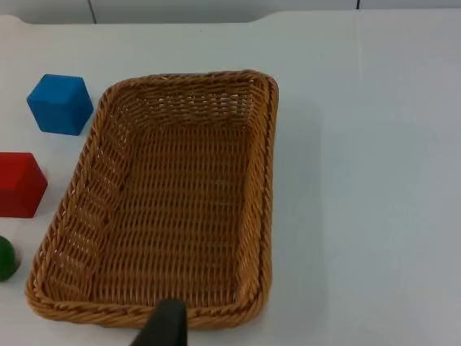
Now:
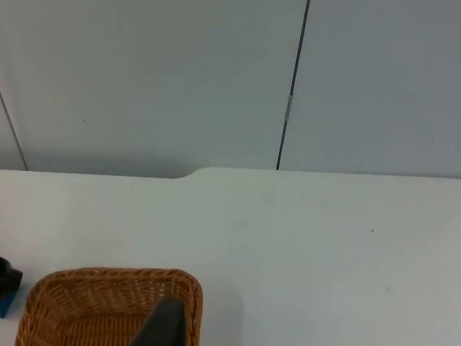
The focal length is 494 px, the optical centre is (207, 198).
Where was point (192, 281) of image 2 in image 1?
[266, 77]
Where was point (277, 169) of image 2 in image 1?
[357, 9]
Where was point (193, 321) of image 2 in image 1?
[269, 110]
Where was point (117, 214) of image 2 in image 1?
[187, 54]
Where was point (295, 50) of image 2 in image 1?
out of view
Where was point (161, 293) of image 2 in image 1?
[234, 100]
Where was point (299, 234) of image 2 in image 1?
[383, 60]
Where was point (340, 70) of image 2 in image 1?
out of view
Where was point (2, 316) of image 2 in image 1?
[77, 133]
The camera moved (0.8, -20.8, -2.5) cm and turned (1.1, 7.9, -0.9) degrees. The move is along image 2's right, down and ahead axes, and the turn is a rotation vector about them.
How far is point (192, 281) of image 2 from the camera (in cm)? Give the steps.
In image 1: (266, 77)
Lens distortion: small
Without the rotation = (266, 77) rotated by (-1.1, -7.9, 0.9) degrees = (199, 88)
Disparity in y = 88 - 281 = -193 px
Pixels from centre = 88 - 198 = -110 px
Depth = (focal length * move down - pixels from centre * move ahead) / disparity = (494 * (-20.8) - (-110) * (-2.5)) / (-193) = (-10275.2 - 275) / (-193) = -10550.2 / (-193) = 54.7 cm
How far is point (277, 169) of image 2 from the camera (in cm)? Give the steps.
In image 1: (357, 9)
Lens distortion: small
Without the rotation = (357, 9) rotated by (-1.1, -7.9, 0.9) degrees = (287, 27)
Disparity in y = 27 - 169 = -142 px
Pixels from centre = 27 - 198 = -171 px
Depth = (focal length * move down - pixels from centre * move ahead) / disparity = (494 * (-20.8) - (-171) * (-2.5)) / (-142) = (-10275.2 - 427.5) / (-142) = -10702.7 / (-142) = 75.4 cm
